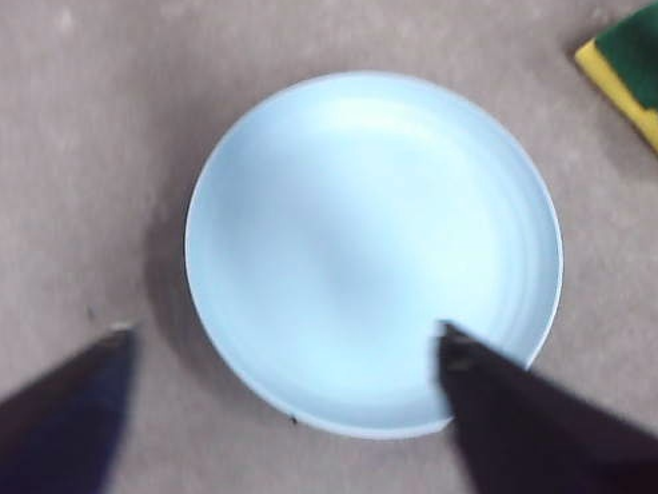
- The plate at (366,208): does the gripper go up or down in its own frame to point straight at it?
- Down
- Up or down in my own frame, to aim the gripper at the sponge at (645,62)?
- Up
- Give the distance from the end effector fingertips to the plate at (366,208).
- Roughly 9.0 in
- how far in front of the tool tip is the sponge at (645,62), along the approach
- Roughly 10.4 in
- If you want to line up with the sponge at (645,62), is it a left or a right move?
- Right
